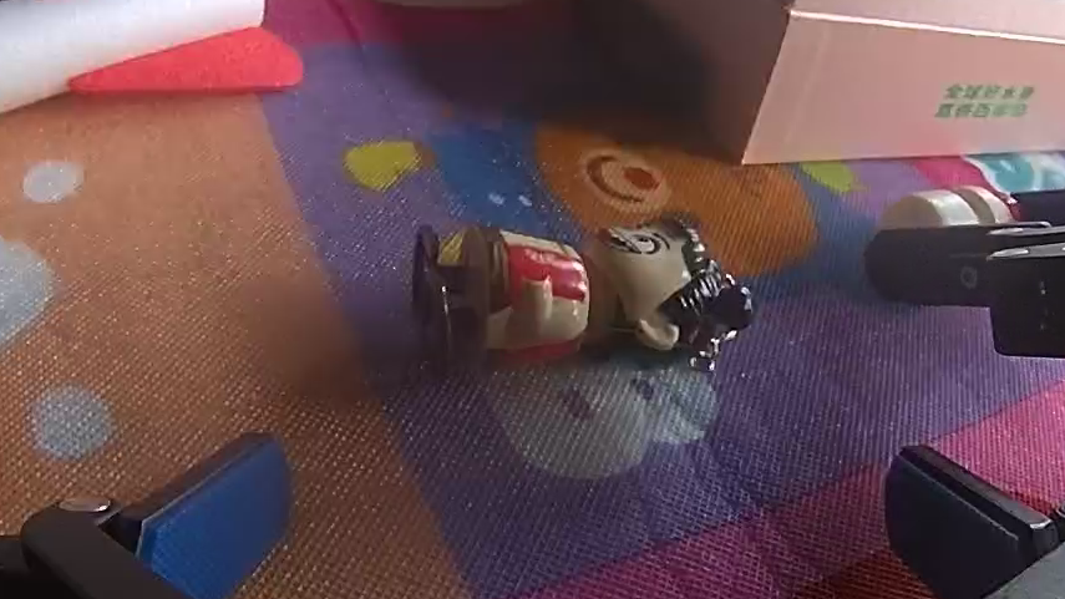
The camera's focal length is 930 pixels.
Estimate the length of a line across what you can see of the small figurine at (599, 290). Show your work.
Actual span ≈ 7.0 cm
Edge pixels: (412, 285), (749, 295)
Span in the image = √((749 - 412)² + (295 - 285)²) = 337 px
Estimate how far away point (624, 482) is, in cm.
17.3
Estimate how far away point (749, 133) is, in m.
0.273
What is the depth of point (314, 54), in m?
0.283
